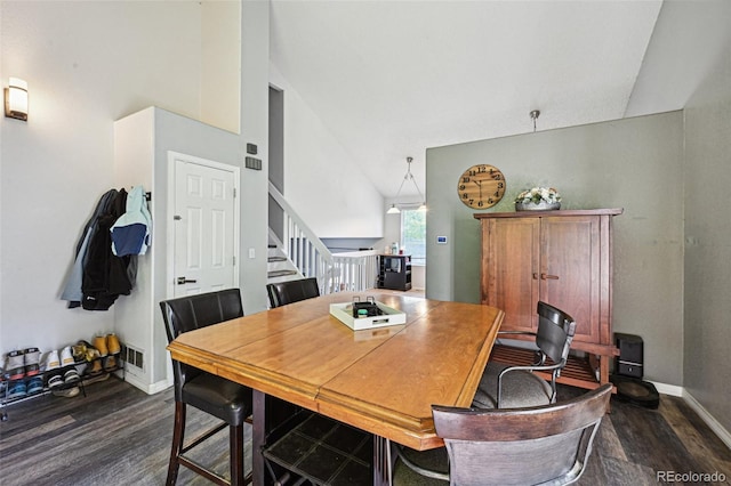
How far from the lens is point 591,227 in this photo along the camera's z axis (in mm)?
2564

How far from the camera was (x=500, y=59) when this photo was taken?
145 inches

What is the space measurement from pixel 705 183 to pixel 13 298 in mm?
5470

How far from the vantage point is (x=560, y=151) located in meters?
3.19

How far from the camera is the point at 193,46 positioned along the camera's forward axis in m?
3.69

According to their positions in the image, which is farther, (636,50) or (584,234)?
(636,50)

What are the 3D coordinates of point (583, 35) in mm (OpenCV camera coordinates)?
(2251, -2145, 3238)

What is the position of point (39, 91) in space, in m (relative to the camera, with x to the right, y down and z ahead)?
(-2.69, -1.25, 2.58)

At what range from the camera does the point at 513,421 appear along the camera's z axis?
71 centimetres

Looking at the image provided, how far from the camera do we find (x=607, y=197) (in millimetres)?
2994

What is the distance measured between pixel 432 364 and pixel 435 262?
280 centimetres

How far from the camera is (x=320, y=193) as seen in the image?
5977mm

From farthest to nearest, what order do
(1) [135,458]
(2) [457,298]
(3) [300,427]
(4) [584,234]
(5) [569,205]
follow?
(2) [457,298] > (5) [569,205] > (4) [584,234] > (1) [135,458] > (3) [300,427]

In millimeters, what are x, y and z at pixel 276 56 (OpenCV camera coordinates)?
(-1355, -2859, 4793)

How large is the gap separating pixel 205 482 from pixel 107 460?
0.67m

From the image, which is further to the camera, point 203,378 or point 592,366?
point 592,366

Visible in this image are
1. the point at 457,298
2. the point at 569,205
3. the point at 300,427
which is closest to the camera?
the point at 300,427

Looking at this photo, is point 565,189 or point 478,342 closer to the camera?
point 478,342

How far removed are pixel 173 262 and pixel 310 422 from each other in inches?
84.4

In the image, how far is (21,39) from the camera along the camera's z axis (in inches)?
98.0

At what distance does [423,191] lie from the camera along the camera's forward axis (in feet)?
26.0

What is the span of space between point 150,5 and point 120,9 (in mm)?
333

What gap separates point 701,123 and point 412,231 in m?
6.47
